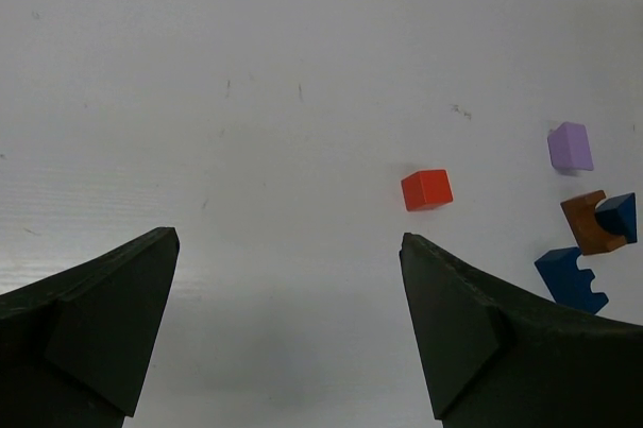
From the camera's view, which side of the brown block at [594, 240], right or left, is nearer to the gripper?
Answer:
left
If the picture were flipped upside down, would the blue block at [569, 283] be below the purple block at [569, 141]?
Answer:
no
Tapping the brown block at [594, 240] on its right edge sends it which way, toward the centre or away from the centre of the image?
Answer:
toward the centre
Suppose a half-photo thumbnail must include the purple block at [569, 141]. Which half, right or left, should it show?
Answer:
right
